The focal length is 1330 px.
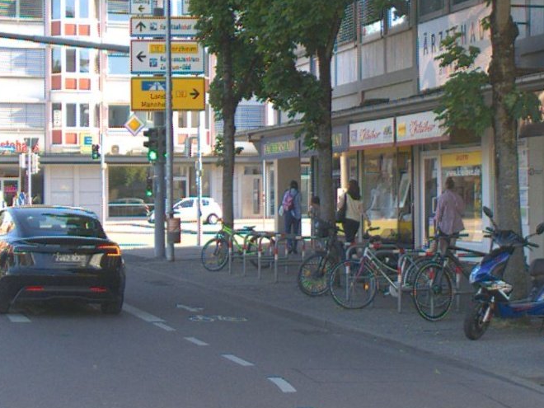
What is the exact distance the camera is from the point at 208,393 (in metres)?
10.8

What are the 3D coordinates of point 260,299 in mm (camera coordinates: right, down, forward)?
(-191, 1386, 20430)

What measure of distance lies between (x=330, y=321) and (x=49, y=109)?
6121cm

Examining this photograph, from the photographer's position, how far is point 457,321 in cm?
1653

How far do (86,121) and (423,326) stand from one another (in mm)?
63066

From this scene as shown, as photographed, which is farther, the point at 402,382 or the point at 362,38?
the point at 362,38

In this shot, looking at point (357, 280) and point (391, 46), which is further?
point (391, 46)

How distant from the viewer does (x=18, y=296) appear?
1701cm

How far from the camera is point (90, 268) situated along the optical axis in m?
17.3

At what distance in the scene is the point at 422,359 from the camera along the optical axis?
13.5 m

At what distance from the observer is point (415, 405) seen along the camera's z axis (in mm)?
10144

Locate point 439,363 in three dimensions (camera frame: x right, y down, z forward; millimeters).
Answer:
(1621, 1480, 13078)

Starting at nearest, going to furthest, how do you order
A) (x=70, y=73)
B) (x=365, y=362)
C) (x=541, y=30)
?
(x=365, y=362) < (x=541, y=30) < (x=70, y=73)

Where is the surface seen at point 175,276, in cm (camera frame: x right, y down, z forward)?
(-190, 135, 2614)

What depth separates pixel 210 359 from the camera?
13305 millimetres

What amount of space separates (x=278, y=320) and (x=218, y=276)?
7.89 meters

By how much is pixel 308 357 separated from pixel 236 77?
17.1 meters

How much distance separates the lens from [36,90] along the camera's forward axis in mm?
76285

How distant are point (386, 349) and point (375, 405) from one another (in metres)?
4.47

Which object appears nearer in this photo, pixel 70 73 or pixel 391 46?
pixel 391 46

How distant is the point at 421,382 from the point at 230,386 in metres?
1.65

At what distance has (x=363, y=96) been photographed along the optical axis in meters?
33.4

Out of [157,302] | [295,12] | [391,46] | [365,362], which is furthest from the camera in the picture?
[391,46]
